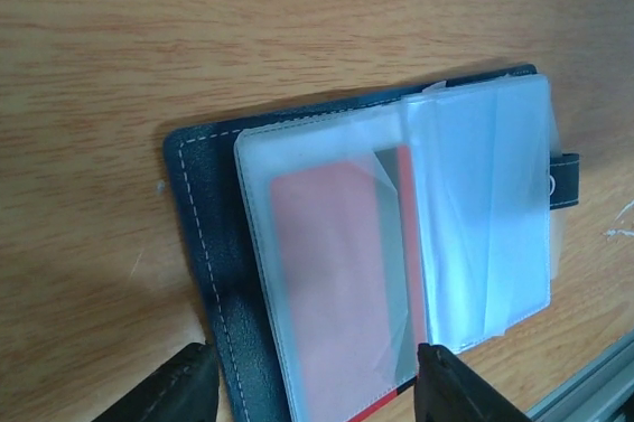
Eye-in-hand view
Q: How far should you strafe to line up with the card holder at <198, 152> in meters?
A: 0.029 m left
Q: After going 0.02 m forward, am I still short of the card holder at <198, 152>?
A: Yes
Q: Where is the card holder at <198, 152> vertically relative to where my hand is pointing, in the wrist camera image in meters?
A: 0.039 m up
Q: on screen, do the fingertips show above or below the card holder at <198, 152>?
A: Below
